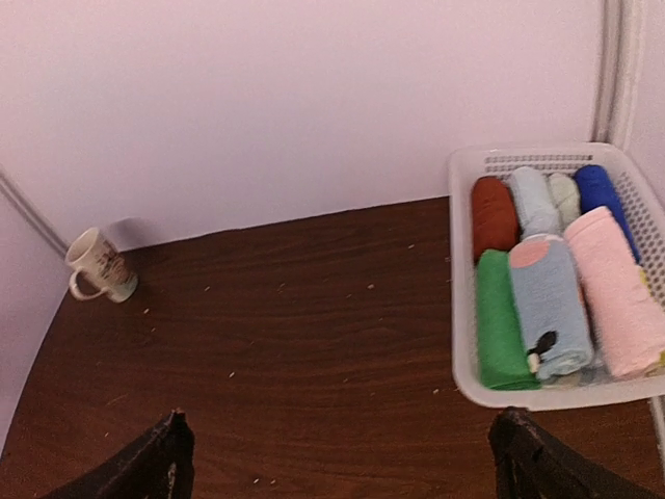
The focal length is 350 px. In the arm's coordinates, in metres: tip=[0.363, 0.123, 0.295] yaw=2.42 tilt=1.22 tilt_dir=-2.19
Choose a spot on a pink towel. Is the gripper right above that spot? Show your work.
Pink towel: at (629, 319)
Going straight down, the gripper lands at: (421, 496)
Error right in the picture ~ 0.206 m
Error up in the picture ~ 0.088 m
Picture right, in the arm's axes = (cos(yaw), sin(yaw)) = (cos(2.42), sin(2.42)) = (-0.751, 0.661)
Picture up, in the arm's axes = (-sin(yaw), cos(yaw)) = (-0.661, -0.751)
Move = error right * picture right + error up * picture up = 0.206 * (-0.751, 0.661) + 0.088 * (-0.661, -0.751) = (-0.213, 0.070) m
Goal = tip + move = (0.363, 0.123) + (-0.213, 0.070) = (0.150, 0.193) m
Distance to move = sqrt((-0.213)**2 + 0.070**2) = 0.224 m
Lined up (within 0.02 m)? 0.224 >= 0.02, so no
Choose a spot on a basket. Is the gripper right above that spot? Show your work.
Basket: at (472, 163)
Going straight down, the gripper lands at: (421, 496)
Error right in the picture ~ 0.136 m
Error up in the picture ~ 0.372 m
Picture right, in the arm's axes = (cos(yaw), sin(yaw)) = (cos(2.42), sin(2.42)) = (-0.751, 0.661)
Picture up, in the arm's axes = (-sin(yaw), cos(yaw)) = (-0.661, -0.751)
Move = error right * picture right + error up * picture up = 0.136 * (-0.751, 0.661) + 0.372 * (-0.661, -0.751) = (-0.348, -0.189) m
Goal = tip + move = (0.363, 0.123) + (-0.348, -0.189) = (0.015, -0.066) m
Distance to move = sqrt((-0.348)**2 + (-0.189)**2) = 0.396 m
Lined up (within 0.02 m)? 0.396 >= 0.02, so no
